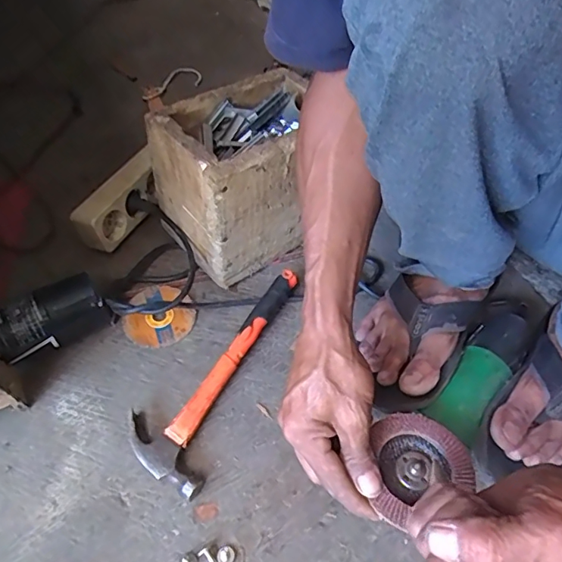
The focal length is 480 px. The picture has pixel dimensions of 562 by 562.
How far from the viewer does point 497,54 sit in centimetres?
19.6

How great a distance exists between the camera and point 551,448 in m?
0.439

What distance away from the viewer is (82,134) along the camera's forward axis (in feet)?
2.494

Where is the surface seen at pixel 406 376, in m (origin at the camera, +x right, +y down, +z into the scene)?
(0.118, 0.090, 0.453)

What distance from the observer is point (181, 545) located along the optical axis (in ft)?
1.370

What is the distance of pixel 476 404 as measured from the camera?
0.441m

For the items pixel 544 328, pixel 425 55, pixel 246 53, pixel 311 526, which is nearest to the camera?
pixel 425 55

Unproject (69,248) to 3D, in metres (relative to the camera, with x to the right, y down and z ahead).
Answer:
(-0.266, -0.040, 0.606)

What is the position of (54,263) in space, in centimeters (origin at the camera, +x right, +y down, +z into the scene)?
(-27.7, -2.1, 59.1)

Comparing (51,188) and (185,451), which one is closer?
(185,451)

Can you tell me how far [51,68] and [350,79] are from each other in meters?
0.775

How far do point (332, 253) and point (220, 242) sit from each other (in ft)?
0.574

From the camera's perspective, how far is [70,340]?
1.714ft

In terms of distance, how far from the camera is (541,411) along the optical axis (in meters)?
0.431

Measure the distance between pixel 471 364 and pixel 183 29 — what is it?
0.911 metres

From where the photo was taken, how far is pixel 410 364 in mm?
462

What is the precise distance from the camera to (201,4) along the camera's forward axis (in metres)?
1.077

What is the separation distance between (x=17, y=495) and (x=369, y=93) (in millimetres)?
450

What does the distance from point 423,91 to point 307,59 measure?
0.160 metres

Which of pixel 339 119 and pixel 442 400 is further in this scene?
pixel 442 400

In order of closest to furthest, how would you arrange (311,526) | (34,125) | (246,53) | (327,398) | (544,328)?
(327,398) → (311,526) → (544,328) → (34,125) → (246,53)

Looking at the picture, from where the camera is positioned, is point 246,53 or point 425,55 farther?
point 246,53

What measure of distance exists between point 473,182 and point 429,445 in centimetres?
22.8
